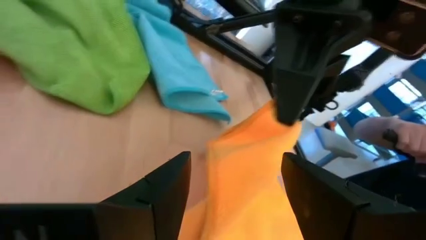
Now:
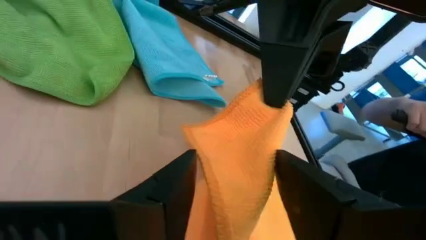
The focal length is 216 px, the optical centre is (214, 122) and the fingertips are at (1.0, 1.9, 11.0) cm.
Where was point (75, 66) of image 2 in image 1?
[97, 77]
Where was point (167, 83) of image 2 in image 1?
[178, 96]
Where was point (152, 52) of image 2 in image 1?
[165, 67]
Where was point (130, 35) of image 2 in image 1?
[146, 50]
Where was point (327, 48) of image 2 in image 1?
[328, 74]
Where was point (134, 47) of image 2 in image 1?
[149, 62]
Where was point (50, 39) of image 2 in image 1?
[75, 51]
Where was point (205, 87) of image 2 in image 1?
[212, 101]
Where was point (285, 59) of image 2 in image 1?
[297, 83]
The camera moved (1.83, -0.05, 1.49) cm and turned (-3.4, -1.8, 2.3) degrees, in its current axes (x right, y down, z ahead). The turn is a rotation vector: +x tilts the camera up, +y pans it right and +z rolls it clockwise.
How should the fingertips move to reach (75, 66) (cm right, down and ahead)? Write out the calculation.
Same point in image 1: (97, 77)
Lens distortion: small
Without the rotation = (97, 77) rotated by (3.4, 1.8, -2.3) degrees = (102, 69)
Disparity in x = 102 - 75 = 27 px
Pixels from centre = 102 - 214 = -112 px
Depth = (focal length * move right - pixels from centre * move ahead) / disparity = (216 * 1.83 - (-112) * 1.49) / 27 = (395.28 - (-166.88)) / 27 = 562.16 / 27 = 20.8 cm
Right of the camera ~ -13.6 cm
Down from the camera ~ -5.4 cm
From the fingertips = (right, down, depth) - fingertips = (-13.6, -5.4, 20.8) - (1.0, 1.9, 11.0) = (-14.6, -7.3, 9.8) cm
Would closing now pinch that exact spot? no
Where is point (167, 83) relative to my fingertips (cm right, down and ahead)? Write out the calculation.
Same point in image 1: (178, 96)
Lens distortion: small
Without the rotation = (178, 96) rotated by (3.4, 1.8, -2.3) degrees = (183, 84)
Disparity in x = 183 - 167 = 16 px
Pixels from centre = 183 - 214 = -31 px
Depth = (focal length * move right - pixels from centre * move ahead) / disparity = (216 * 1.83 - (-31) * 1.49) / 16 = (395.28 - (-46.19)) / 16 = 441.47 / 16 = 27.6 cm
Right of the camera = (x - centre x) * depth / focal length = (167 - 214) * 27.6 / 216 = -6.0 cm
Down from the camera = (y - centre y) * depth / focal length = (83 - 122) * 27.6 / 216 = -5.0 cm
From the fingertips = (right, down, depth) - fingertips = (-6.0, -5.0, 27.6) - (1.0, 1.9, 11.0) = (-7.0, -6.9, 16.6) cm
Would closing now pinch that exact spot? no
